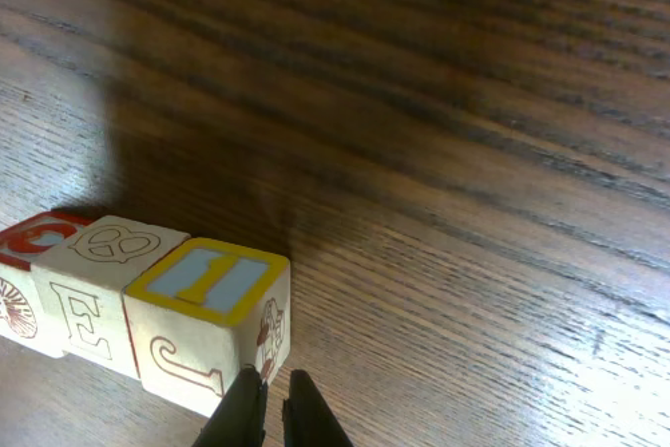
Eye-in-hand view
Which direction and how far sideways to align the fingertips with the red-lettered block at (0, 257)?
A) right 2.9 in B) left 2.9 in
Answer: B)
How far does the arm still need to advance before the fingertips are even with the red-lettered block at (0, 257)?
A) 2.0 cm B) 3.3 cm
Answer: B)
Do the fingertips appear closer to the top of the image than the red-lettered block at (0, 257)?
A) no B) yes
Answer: A)
